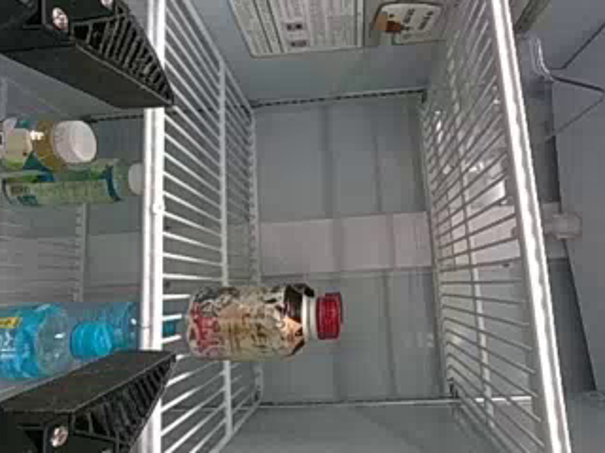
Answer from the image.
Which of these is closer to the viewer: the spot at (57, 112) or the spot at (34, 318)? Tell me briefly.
It's the spot at (34, 318).

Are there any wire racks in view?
Yes, white wire racks.

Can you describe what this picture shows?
The inside of a refrigerated cabinet with white wire shelves, holding several drink bottles, seen turned on its side with black gripper parts at the left edge.

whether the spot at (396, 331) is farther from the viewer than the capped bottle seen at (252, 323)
yes

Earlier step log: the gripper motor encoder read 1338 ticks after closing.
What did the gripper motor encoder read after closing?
1338 ticks

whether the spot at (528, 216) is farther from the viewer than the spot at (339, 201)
no

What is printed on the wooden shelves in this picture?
The shelves are white wire, not wooden.

